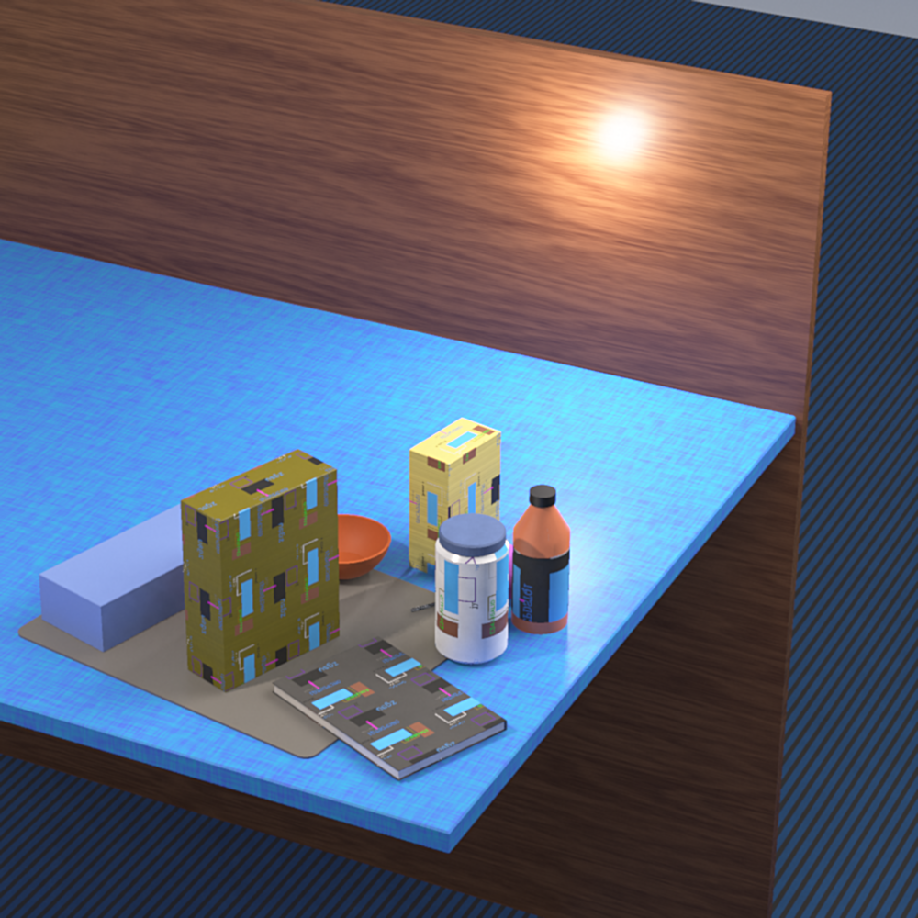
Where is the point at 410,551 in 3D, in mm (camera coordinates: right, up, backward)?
(-56, -107, -3392)

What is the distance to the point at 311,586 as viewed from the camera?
3.199 metres

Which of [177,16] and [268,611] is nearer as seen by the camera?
[268,611]

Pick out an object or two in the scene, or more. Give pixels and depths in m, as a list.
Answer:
- box (118, 584): 3.242 m

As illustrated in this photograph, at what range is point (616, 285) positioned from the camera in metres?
3.772

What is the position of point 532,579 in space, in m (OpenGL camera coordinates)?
(0.082, -0.133, -3.243)

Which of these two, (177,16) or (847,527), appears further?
(847,527)

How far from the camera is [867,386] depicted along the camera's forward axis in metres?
5.807

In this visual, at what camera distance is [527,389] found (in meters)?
3.798

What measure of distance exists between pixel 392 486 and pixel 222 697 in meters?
0.502

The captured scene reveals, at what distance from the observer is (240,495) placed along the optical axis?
10.195 feet

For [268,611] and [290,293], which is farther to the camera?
[290,293]

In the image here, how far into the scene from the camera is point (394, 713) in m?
3.105

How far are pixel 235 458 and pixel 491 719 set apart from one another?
0.675 metres

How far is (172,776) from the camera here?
4.515m

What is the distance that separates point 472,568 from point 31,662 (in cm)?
49.9

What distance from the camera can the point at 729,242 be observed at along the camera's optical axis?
3.672 m

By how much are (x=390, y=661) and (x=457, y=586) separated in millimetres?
115
